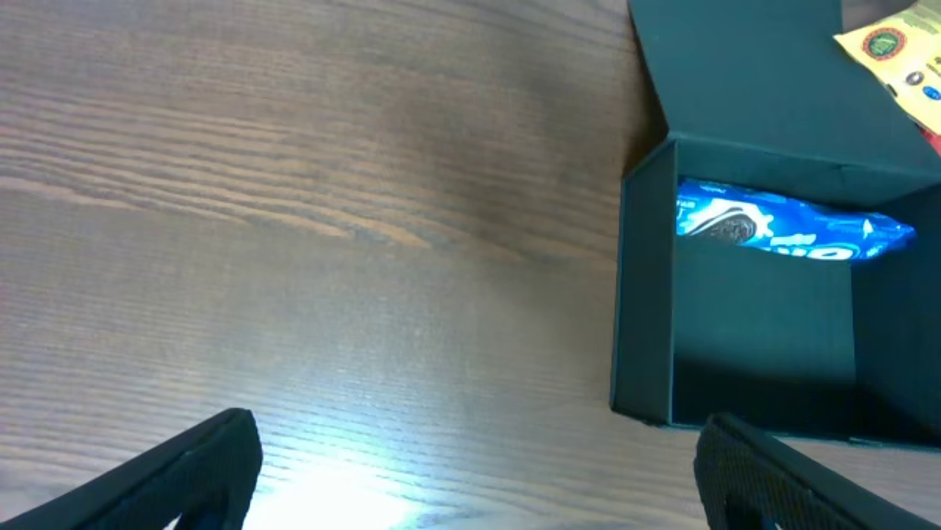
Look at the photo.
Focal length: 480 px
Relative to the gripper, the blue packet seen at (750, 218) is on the right.
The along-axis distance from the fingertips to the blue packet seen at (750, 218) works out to 24.5 centimeters.
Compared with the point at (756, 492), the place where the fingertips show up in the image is higher.
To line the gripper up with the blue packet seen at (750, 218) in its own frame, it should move 19.5 centimeters to the right and 4.5 centimeters down.
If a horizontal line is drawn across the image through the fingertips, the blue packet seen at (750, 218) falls above it.
